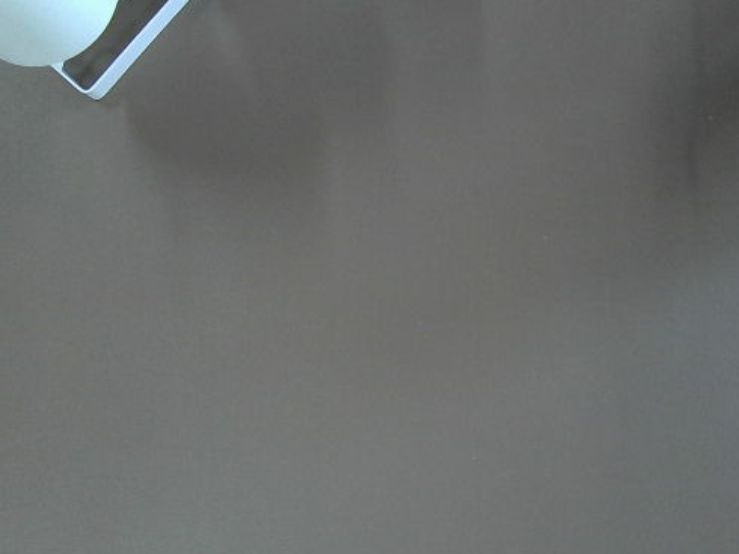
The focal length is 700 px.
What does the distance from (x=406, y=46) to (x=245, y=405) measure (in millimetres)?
227

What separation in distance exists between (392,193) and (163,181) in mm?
133

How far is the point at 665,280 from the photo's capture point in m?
0.391

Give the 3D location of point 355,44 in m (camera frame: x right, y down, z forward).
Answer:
(-0.008, -0.135, 0.408)

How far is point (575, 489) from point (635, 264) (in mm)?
132

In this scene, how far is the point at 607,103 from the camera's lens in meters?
0.397

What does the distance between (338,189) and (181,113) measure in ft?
0.333

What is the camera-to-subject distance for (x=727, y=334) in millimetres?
388

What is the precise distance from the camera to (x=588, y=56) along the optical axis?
1.307 ft

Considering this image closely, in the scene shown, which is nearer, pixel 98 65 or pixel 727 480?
pixel 727 480

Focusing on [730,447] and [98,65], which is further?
[98,65]

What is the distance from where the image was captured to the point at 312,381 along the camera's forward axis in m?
0.404

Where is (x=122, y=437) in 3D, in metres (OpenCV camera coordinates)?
(-0.140, 0.091, 0.410)

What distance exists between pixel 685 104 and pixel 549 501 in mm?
240

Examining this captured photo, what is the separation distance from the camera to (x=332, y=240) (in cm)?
40.6

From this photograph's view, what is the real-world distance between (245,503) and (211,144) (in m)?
0.207

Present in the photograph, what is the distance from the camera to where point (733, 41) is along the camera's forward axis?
393 mm

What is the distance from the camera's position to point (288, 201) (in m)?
0.408

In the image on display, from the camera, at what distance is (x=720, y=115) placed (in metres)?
0.392

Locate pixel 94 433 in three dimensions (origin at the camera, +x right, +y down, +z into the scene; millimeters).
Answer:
(-157, 90, 412)
